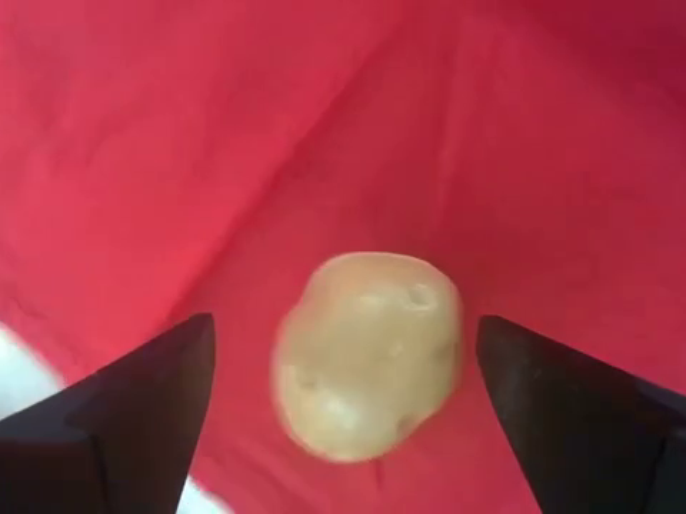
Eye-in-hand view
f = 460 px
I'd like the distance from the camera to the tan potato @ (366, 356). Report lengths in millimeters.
About 105 mm.

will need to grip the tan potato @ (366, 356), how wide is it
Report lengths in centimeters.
About 4 cm.

